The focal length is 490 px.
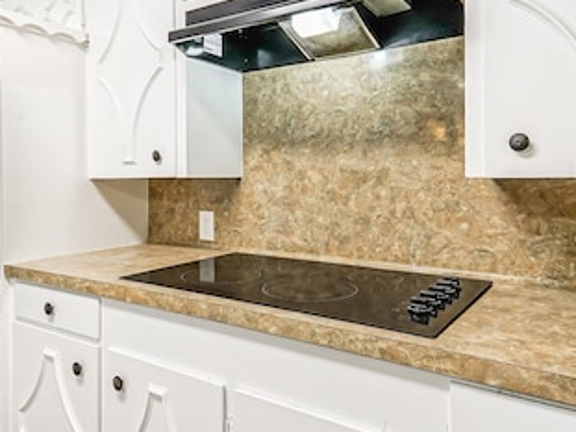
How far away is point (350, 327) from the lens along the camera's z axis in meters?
1.06

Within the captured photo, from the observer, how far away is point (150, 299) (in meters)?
1.36

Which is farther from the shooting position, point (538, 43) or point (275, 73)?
point (275, 73)

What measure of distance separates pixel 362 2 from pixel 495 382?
3.14 ft

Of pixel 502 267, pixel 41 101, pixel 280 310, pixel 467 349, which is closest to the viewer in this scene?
pixel 467 349

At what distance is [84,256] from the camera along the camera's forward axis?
1.94 meters

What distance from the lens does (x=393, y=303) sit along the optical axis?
1.23 meters

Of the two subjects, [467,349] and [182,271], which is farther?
[182,271]

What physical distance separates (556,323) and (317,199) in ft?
3.02

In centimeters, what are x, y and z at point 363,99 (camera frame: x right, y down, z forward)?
(26, -41, 169)

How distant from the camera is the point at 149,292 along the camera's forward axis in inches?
54.0

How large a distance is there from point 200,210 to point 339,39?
3.20 ft

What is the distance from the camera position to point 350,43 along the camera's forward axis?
5.14 ft

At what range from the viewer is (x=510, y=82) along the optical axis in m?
1.11

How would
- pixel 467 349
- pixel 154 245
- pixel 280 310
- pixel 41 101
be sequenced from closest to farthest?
1. pixel 467 349
2. pixel 280 310
3. pixel 41 101
4. pixel 154 245

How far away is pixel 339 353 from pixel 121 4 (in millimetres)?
1543

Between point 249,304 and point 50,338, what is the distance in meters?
0.87

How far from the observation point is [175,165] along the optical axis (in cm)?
174

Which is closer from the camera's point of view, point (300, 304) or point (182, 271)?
point (300, 304)

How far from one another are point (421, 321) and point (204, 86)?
1.15 metres

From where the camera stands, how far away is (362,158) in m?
1.71

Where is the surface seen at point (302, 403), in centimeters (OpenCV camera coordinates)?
(3, 42, 114)

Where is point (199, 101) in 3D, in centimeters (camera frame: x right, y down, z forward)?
(-33, -42, 174)
